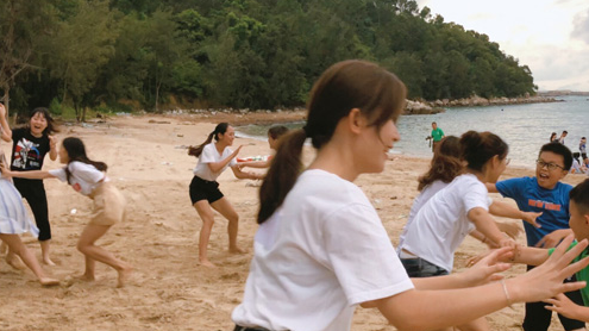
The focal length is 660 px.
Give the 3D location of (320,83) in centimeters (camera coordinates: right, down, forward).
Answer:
(8, -25, 203)

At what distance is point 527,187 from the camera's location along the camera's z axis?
5433 mm

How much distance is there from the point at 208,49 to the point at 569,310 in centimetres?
7399

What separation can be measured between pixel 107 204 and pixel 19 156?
1.60 metres

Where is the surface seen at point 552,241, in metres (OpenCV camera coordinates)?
(1.73, 0.51, 4.29)

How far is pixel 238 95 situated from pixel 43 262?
216 feet

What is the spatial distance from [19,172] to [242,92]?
6636cm

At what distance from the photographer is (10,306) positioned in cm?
665

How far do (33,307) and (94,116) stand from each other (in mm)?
45611

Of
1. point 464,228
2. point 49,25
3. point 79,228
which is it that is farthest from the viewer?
point 49,25

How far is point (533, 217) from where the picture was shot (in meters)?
5.10

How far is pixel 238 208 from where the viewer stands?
39.8 feet

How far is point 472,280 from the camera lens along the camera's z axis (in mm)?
2161

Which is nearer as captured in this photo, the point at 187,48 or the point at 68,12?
the point at 68,12

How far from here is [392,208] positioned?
12.1 meters

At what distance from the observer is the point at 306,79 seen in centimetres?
8052

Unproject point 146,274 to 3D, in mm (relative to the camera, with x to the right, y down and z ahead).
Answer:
(-1698, 1266, 7796)

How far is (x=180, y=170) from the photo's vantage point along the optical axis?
17.4 meters

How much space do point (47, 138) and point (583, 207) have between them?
21.5 feet

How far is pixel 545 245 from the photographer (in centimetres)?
452

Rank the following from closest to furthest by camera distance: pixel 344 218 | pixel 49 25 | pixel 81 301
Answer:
pixel 344 218 < pixel 81 301 < pixel 49 25

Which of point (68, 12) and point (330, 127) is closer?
point (330, 127)

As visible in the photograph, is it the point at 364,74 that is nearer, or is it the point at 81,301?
the point at 364,74
